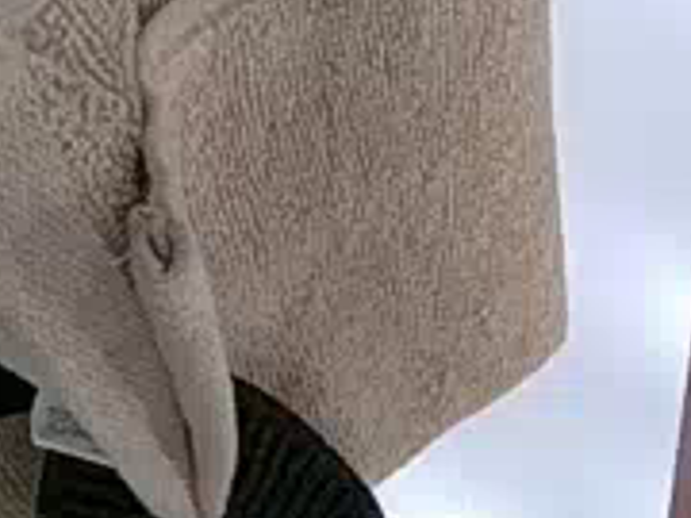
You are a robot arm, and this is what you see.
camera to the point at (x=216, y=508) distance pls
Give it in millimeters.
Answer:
152 mm
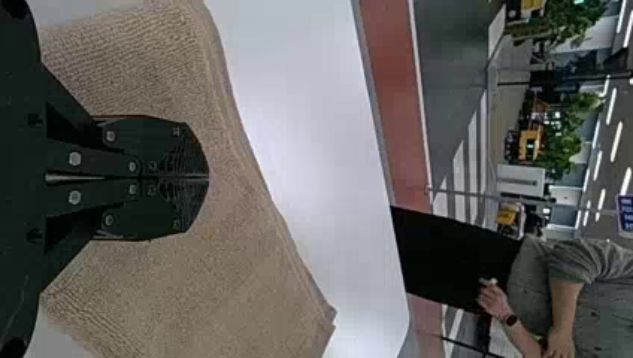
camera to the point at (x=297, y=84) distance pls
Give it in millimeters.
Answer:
344 mm
